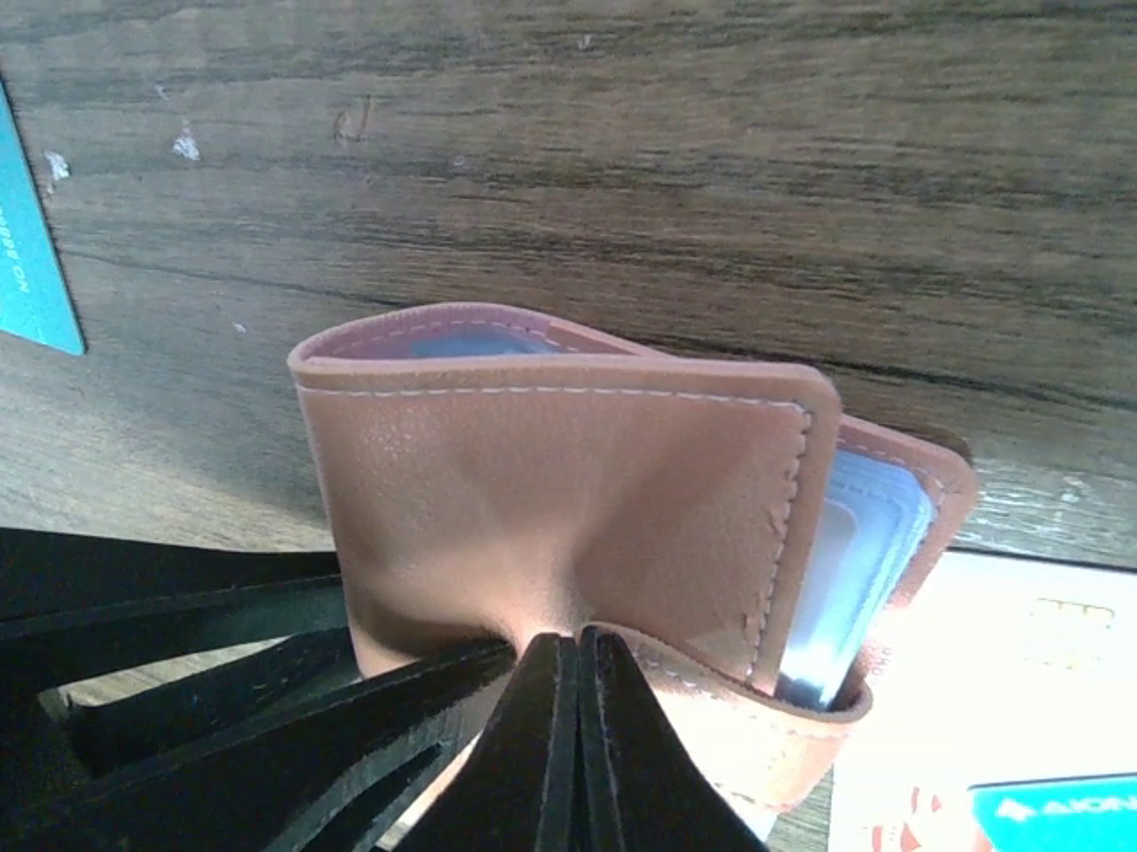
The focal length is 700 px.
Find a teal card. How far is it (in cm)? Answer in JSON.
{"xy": [38, 311], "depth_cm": 14.3}
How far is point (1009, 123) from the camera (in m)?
0.07
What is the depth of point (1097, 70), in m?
0.06
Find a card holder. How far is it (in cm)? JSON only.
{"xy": [535, 471], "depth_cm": 8.4}
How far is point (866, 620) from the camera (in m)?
0.09
